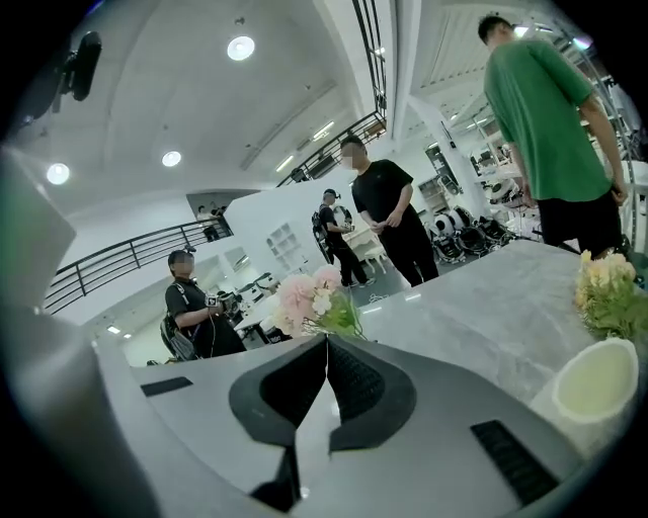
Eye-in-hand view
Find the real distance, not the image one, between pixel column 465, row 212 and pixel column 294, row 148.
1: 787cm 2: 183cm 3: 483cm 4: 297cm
1

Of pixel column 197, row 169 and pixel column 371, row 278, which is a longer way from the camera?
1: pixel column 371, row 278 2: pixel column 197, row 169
2

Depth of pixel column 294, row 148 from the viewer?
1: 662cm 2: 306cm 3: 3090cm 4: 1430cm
1

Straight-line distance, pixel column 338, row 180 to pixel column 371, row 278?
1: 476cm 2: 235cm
2

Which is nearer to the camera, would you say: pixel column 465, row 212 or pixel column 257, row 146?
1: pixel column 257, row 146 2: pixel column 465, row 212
2

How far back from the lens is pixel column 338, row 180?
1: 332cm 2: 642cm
1

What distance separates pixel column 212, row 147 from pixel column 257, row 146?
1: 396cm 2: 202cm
2

